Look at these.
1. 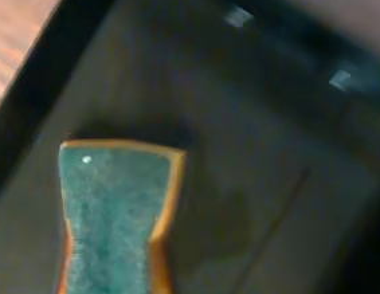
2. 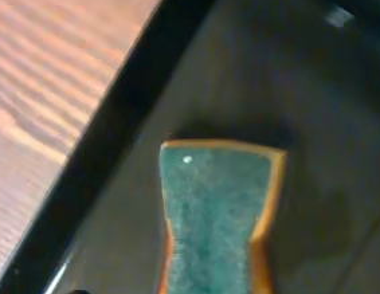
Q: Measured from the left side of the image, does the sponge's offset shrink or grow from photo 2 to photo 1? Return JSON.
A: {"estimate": "shrink"}
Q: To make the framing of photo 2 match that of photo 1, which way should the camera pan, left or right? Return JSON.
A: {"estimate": "right"}
